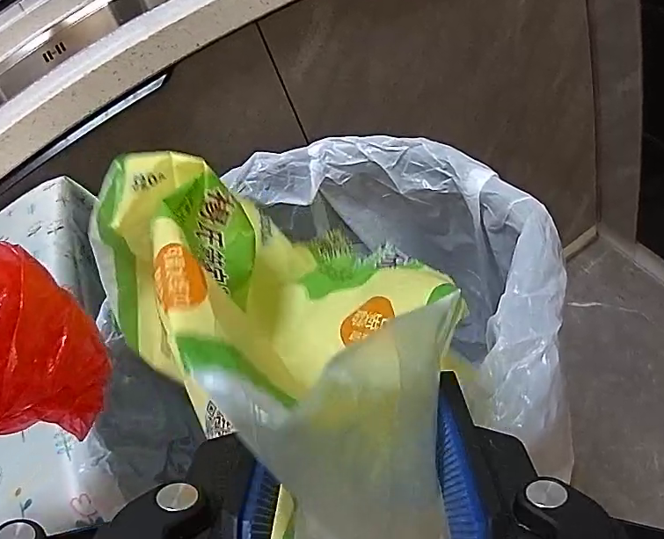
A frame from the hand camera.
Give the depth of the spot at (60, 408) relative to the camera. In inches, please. 5.8 inches
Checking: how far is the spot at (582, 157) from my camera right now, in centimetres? 91.6 centimetres
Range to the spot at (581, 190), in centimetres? 96.9 centimetres
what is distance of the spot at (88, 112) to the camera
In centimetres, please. 49.6 centimetres
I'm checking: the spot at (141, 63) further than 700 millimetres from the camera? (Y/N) N
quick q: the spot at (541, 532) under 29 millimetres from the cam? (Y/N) N
